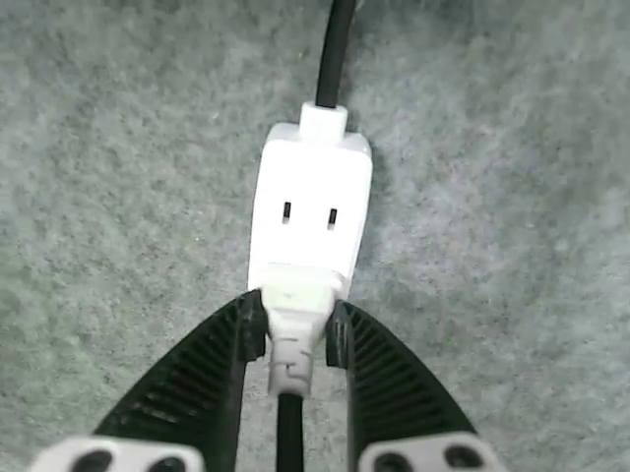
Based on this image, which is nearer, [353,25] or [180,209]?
[353,25]

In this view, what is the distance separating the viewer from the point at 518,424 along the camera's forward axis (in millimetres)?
157

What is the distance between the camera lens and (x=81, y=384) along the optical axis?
17.3 cm

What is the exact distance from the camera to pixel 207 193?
12.8 cm

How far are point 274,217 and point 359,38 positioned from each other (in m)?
0.047

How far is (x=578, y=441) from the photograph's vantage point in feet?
0.519

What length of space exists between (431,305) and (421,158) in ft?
0.156

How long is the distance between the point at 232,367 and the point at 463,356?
0.082 metres

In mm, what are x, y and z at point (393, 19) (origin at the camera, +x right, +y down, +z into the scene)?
(16, -49, 101)

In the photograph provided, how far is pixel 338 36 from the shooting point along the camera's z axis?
9.9 cm

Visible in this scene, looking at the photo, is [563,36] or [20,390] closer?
[563,36]

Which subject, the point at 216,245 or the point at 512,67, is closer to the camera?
the point at 512,67

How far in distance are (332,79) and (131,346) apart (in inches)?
4.74

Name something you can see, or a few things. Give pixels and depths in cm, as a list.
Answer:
- socket (310, 221): 11.3 cm

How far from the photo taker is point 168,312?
0.499 feet

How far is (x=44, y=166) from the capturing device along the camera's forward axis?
0.131 metres

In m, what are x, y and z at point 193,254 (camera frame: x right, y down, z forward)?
(-0.041, 0.006, 0.139)

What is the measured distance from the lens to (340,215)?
0.364 ft
